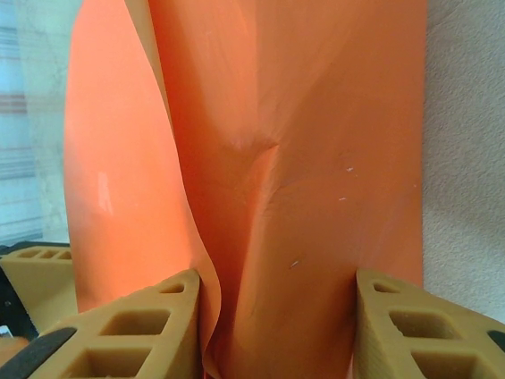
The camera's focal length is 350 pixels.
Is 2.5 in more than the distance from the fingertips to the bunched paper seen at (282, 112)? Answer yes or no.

Yes

